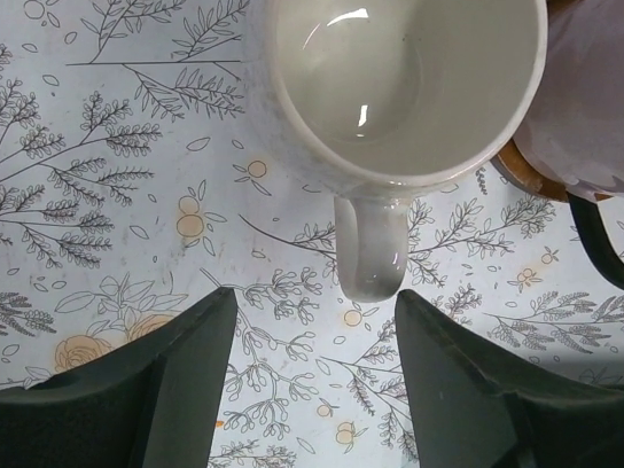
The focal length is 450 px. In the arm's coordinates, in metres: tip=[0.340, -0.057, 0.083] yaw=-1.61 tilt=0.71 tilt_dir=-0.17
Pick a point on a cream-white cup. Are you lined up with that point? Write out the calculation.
Cream-white cup: at (396, 69)
Going straight down, the gripper lands at: (300, 253)
Offset right in the picture ≈ 0.044 m
Offset up in the picture ≈ 0.087 m
Picture right, in the arm's axes = (cos(yaw), sin(yaw)) = (cos(-1.61), sin(-1.61)) = (-0.039, -0.999)
Picture up, in the arm's axes = (-sin(yaw), cos(yaw)) = (0.999, -0.039)
Move = offset right * picture right + offset up * picture up = 0.044 * (-0.039, -0.999) + 0.087 * (0.999, -0.039) = (0.085, -0.047) m
Target = tip + move = (0.340, -0.057) + (0.085, -0.047) = (0.425, -0.104) m
Distance to move = sqrt(0.085^2 + (-0.047)^2) = 0.097 m
Lined up (within 0.02 m)? 0.097 >= 0.02, so no
